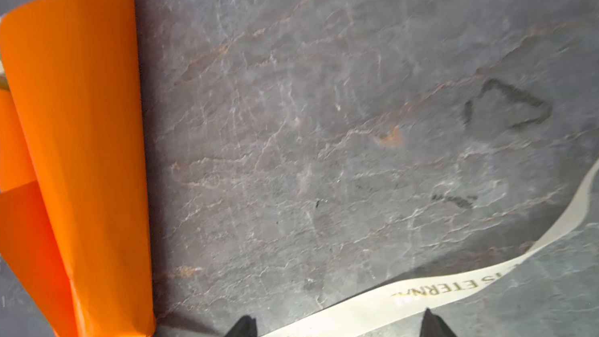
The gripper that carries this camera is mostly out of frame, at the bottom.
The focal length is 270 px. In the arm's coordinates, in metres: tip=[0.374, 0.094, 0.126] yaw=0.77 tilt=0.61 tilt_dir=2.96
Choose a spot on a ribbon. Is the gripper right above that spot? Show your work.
Ribbon: pixel (366, 311)
Where the gripper would land: (393, 252)
Gap right in the picture ≈ -0.022 m
Gap up in the picture ≈ -0.044 m
Picture right, in the arm's axes = (cos(yaw), sin(yaw)) = (cos(0.77), sin(0.77)) = (0.718, 0.696)
Picture up, in the arm's axes = (-sin(yaw), cos(yaw)) = (-0.696, 0.718)
Move = gap right · picture right + gap up · picture up = -0.022 · (0.718, 0.696) + (-0.044) · (-0.696, 0.718) = (0.015, -0.047) m
New position = tip + move = (0.374, 0.094) + (0.015, -0.047) = (0.389, 0.047) m
Distance to move = √(0.015² + (-0.047)²) = 0.049 m
Lined up (within 0.02 m)? 0.049 ≥ 0.02, so no
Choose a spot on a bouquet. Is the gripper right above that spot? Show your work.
Bouquet: pixel (74, 154)
Where the gripper would land: (393, 252)
Gap right in the picture ≈ -0.249 m
Gap up in the picture ≈ 0.071 m
Picture right, in the arm's axes = (cos(yaw), sin(yaw)) = (cos(0.77), sin(0.77)) = (0.718, 0.696)
Picture up, in the arm's axes = (-sin(yaw), cos(yaw)) = (-0.696, 0.718)
Move = gap right · picture right + gap up · picture up = -0.249 · (0.718, 0.696) + 0.071 · (-0.696, 0.718) = (-0.228, -0.122) m
New position = tip + move = (0.374, 0.094) + (-0.228, -0.122) = (0.146, -0.028) m
Distance to move = √((-0.228)² + (-0.122)²) = 0.259 m
Lined up (within 0.02 m)? 0.259 ≥ 0.02, so no
